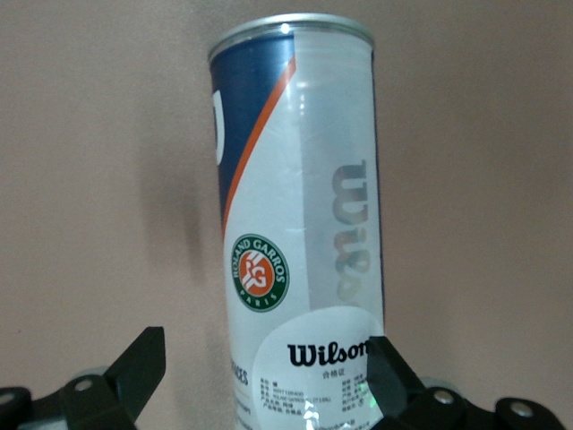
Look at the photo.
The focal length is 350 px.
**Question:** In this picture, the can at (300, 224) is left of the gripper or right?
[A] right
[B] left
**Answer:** [A]

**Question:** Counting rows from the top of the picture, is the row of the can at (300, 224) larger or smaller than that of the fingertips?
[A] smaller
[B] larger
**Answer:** [A]

